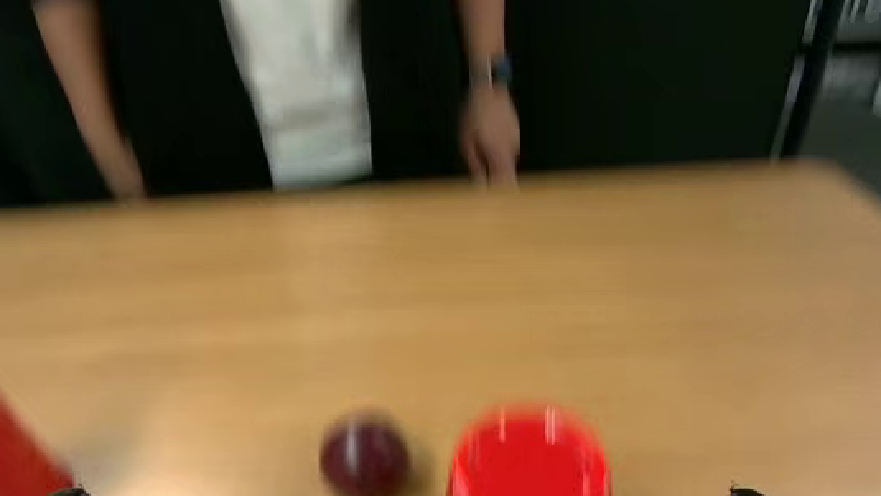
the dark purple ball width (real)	5.0 centimetres
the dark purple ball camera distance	35.7 centimetres
